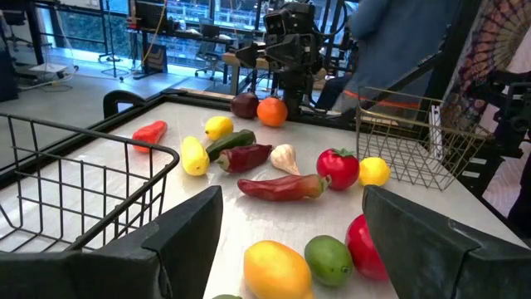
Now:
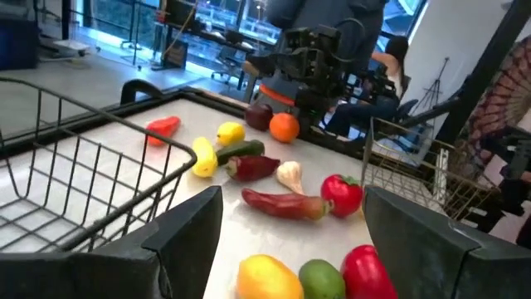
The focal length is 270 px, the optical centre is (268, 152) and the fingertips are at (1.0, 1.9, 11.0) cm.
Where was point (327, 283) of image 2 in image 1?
[333, 257]
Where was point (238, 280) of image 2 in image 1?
[244, 268]
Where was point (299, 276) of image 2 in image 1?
[304, 254]
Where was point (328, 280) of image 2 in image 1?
[333, 254]
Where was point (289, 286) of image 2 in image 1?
[295, 268]
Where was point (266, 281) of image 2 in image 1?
[272, 266]
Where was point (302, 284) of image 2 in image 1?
[308, 262]
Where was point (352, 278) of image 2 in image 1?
[357, 247]
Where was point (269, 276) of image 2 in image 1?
[274, 261]
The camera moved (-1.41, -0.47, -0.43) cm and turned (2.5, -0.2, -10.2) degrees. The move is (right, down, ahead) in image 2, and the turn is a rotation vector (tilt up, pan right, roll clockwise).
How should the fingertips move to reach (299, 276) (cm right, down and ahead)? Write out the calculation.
In image 1: (304, 254)
Lens distortion: small
Corrected for the turn = (304, 254) rotated by (-2.5, 0.2, 10.2) degrees = (286, 273)
Parallax in x = 286 - 299 = -13 px
Pixels from centre = 286 - 268 = 18 px
Depth = (focal length × move right - pixels from centre × move ahead) / parallax = (270 × (-1.41) - 18 × (-0.43)) / (-13) = (-380.7 - (-7.74)) / (-13) = -372.96 / (-13) = 28.7 cm
Right of the camera = (x - centre x) × depth / focal length = (299 - 268) × 28.7 / 270 = 3.3 cm
Down from the camera = (y - centre y) × depth / focal length = (276 - 152) × 28.7 / 270 = 13.2 cm
Offset = (right, down, depth) - fingertips = (3.3, 13.2, 28.7) - (1.0, 1.9, 11.0) = (2.3, 11.3, 17.7) cm
If I closed now, would that point be between the fingertips? no
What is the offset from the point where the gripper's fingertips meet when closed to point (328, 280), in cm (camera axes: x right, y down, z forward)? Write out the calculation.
In image 1: (333, 254)
Lens distortion: small
Corrected for the turn = (333, 254) rotated by (-2.5, 0.2, 10.2) degrees = (315, 278)
Parallax in x = 315 - 328 = -13 px
Pixels from centre = 315 - 268 = 47 px
Depth = (focal length × move right - pixels from centre × move ahead) / parallax = (270 × (-1.41) - 47 × (-0.43)) / (-13) = (-380.7 - (-20.21)) / (-13) = -360.49 / (-13) = 27.7 cm
Right of the camera = (x - centre x) × depth / focal length = (328 - 268) × 27.7 / 270 = 6.2 cm
Down from the camera = (y - centre y) × depth / focal length = (280 - 152) × 27.7 / 270 = 13.1 cm
Offset = (right, down, depth) - fingertips = (6.2, 13.1, 27.7) - (1.0, 1.9, 11.0) = (5.2, 11.2, 16.7) cm
If I closed now, would that point be between the fingertips? no
